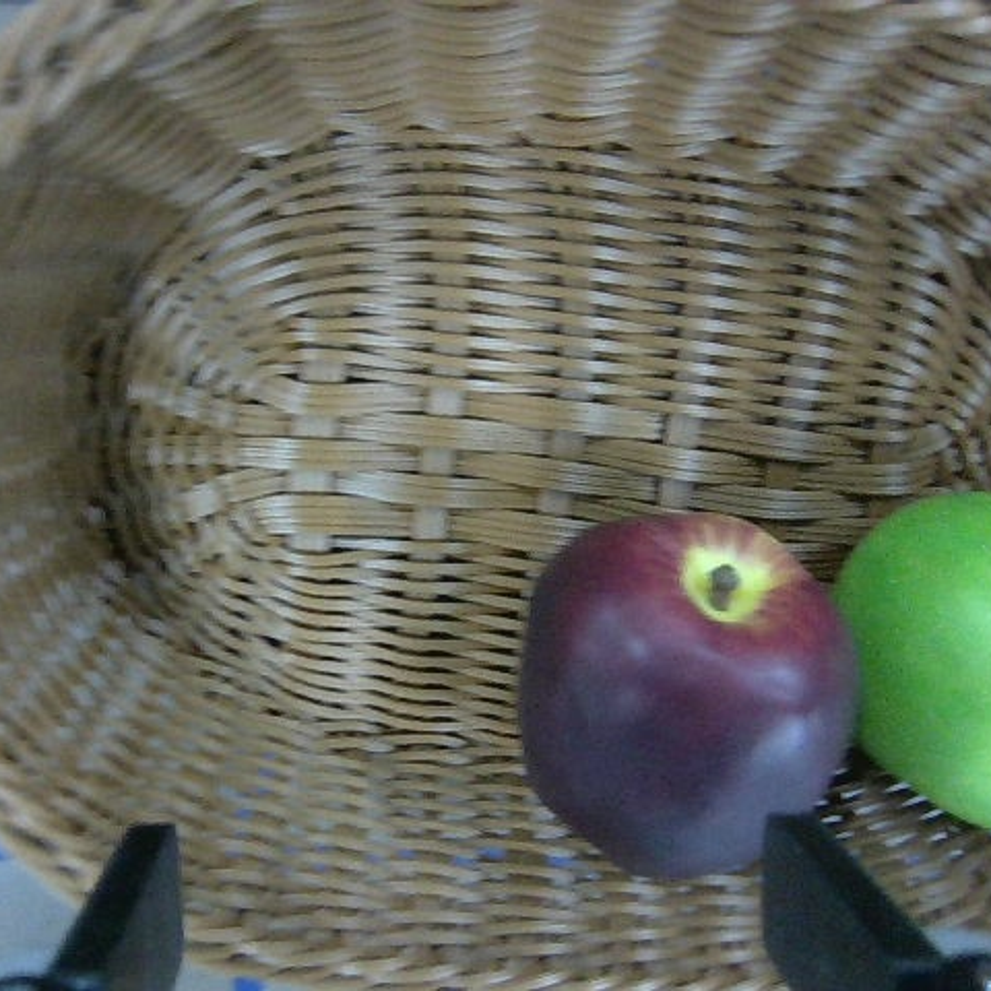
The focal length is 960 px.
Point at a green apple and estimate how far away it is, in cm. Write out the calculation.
Location: (942, 593)
Edges: (942, 496), (942, 806)
Apparent size = 806 − 496 = 310 px
Real size ≈ 7.7 cm
Distance from the camera = focal length × real size / apparent size = 960 × 7.7 / 310 = 23.8 cm
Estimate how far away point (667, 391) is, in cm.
26.3
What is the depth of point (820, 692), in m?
0.21
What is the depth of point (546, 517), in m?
0.27
